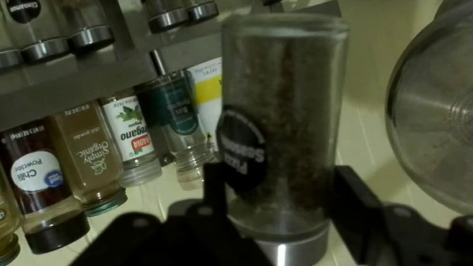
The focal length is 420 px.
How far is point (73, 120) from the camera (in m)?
0.367
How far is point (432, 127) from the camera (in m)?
0.436
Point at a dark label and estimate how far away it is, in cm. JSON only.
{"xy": [241, 139], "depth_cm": 14.0}
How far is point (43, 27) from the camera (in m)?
0.373
